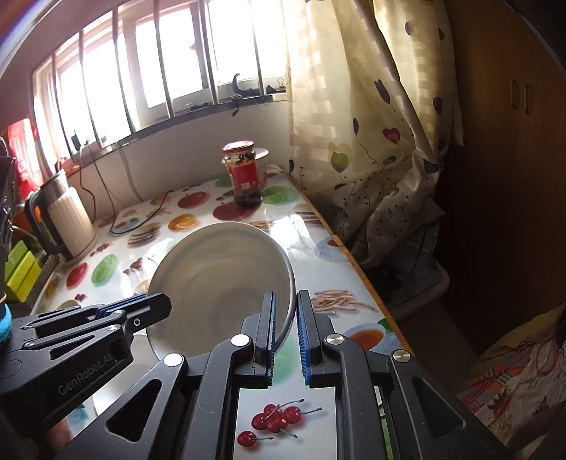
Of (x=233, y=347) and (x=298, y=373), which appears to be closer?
(x=233, y=347)

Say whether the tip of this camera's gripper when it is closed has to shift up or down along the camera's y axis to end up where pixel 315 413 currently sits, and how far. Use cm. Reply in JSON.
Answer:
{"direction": "down", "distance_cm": 13.0}

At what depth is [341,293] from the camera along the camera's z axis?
265mm

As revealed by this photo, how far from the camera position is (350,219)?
0.53 meters

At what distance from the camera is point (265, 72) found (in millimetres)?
521

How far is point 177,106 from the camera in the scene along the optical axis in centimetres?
52.3

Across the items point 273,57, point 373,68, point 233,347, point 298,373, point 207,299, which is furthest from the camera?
point 273,57

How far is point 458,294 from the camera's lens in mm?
676

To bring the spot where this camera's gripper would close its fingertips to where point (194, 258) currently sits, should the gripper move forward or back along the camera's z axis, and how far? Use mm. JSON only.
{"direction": "forward", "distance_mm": 30}

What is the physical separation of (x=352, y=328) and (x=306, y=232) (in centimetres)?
19.0

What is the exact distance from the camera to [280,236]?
374 mm

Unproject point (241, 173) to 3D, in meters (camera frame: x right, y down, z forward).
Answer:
(-0.084, -0.134, 0.420)

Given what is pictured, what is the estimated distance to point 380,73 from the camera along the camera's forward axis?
32.6 cm

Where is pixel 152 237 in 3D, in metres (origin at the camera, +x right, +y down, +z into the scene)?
(-0.291, -0.005, 0.425)

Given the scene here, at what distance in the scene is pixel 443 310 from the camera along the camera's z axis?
2.570ft

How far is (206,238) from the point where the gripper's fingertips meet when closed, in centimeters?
7.7

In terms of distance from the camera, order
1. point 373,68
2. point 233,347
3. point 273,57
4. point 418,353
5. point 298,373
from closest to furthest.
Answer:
point 233,347 < point 298,373 < point 373,68 < point 273,57 < point 418,353

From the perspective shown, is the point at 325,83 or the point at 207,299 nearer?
the point at 207,299

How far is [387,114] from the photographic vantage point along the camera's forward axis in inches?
17.71

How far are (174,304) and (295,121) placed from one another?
53.4 cm

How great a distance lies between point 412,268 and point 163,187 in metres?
0.82

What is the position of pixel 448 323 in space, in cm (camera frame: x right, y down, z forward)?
(75.8, 38.3, 72.8)

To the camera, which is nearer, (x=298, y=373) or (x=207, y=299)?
(x=207, y=299)

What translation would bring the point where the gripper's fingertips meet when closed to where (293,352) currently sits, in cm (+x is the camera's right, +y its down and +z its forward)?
(1.1, 8.6, 8.5)

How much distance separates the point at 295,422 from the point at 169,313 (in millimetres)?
154

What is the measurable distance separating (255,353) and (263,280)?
0.07m

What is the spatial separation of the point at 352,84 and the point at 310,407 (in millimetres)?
610
